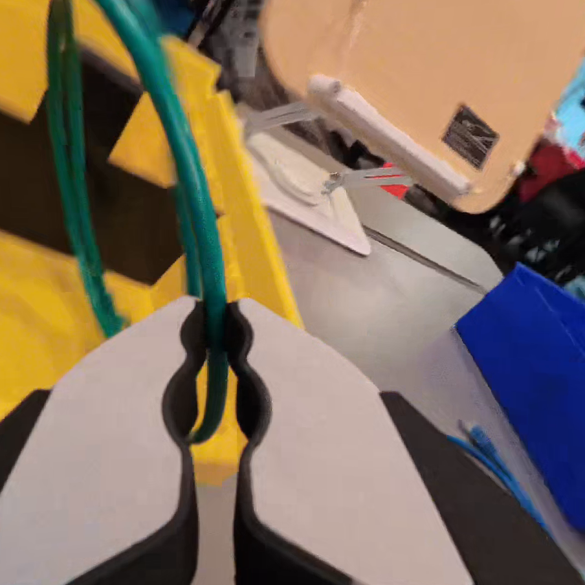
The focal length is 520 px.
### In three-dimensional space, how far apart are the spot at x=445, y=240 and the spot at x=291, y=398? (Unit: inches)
About 35.1 inches apart.

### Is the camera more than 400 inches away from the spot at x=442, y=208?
no

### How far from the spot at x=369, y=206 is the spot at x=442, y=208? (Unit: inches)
Roughly 133.9 inches in a straight line.

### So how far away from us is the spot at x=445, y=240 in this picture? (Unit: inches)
About 37.1 inches from the camera.

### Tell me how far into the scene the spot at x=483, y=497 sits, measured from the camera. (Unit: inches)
Somewhere near 3.0 inches.

